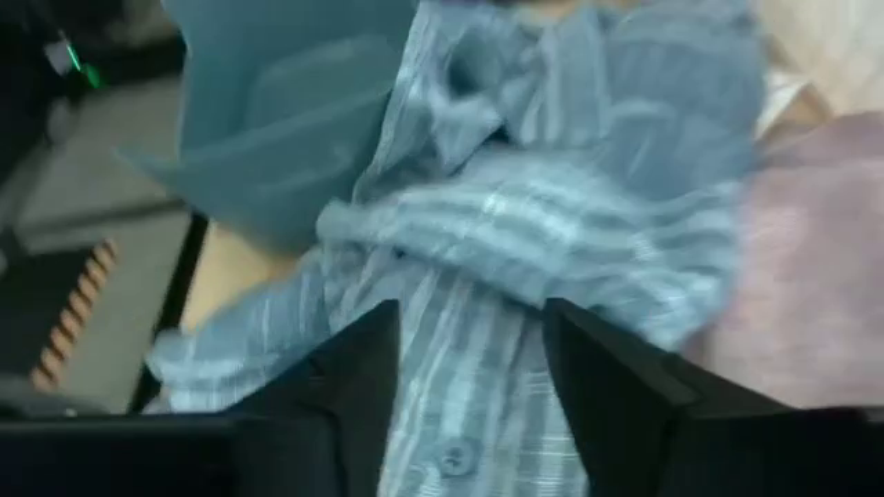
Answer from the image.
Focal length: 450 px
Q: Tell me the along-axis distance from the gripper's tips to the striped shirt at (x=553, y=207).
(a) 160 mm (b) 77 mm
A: b
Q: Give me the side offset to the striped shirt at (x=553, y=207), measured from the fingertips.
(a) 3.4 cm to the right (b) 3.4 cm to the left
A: a
